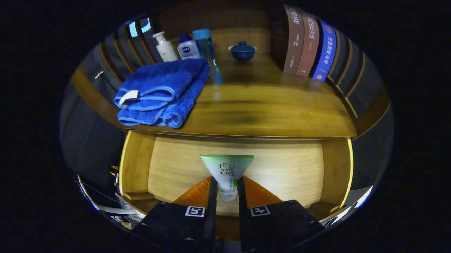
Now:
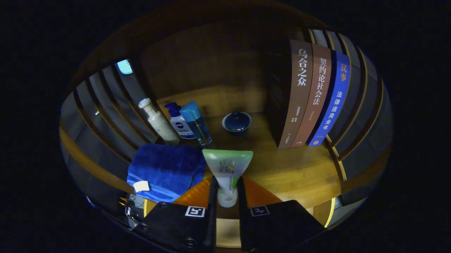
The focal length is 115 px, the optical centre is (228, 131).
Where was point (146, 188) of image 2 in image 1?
[134, 97]
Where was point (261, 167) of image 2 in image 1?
[267, 82]
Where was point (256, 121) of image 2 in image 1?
[261, 58]
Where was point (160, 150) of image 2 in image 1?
[162, 64]
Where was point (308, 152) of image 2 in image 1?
[312, 82]
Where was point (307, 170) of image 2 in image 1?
[314, 94]
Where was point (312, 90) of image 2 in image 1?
[305, 26]
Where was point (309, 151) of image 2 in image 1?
[313, 82]
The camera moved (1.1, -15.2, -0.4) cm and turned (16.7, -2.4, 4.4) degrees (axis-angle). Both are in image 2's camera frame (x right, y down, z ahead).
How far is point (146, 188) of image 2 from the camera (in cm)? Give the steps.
Same point in image 1: (134, 97)
Lens distortion: too large to triangulate
Depth ≈ 16.6 cm
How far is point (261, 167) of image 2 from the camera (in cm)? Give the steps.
Same point in image 1: (267, 82)
Lens distortion: too large to triangulate
Depth ≈ 23.7 cm
